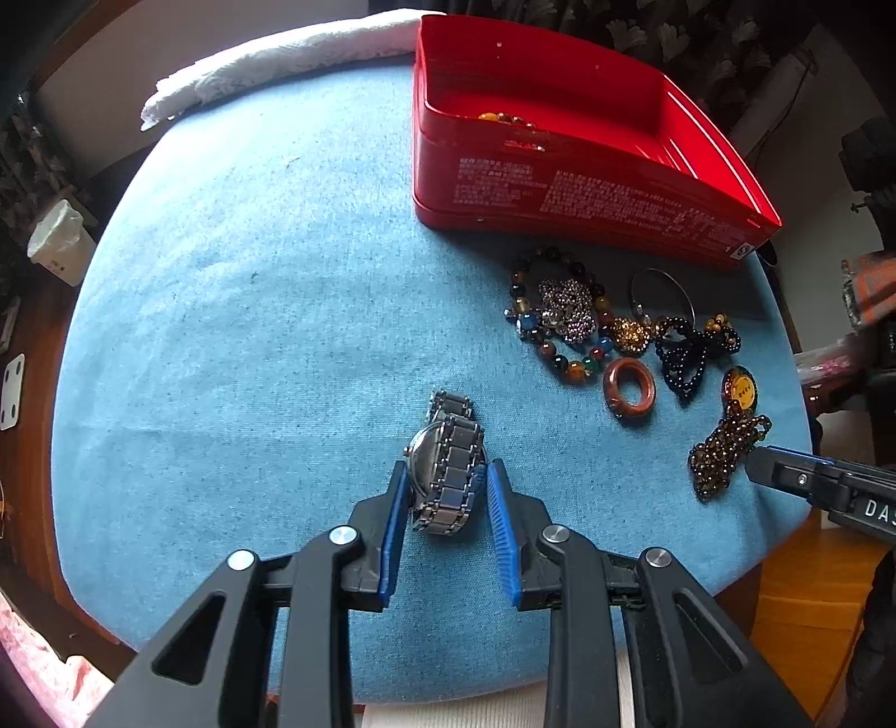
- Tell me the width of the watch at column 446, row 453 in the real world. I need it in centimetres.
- About 2.8cm.
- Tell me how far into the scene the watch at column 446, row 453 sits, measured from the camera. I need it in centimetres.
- Its depth is about 11.6cm.
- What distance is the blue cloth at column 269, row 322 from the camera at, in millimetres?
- Maybe 142mm.
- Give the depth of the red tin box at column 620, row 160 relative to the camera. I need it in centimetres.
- 11.6cm or so.
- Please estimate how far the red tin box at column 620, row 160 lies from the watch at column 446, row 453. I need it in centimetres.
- It comes to 14.6cm.
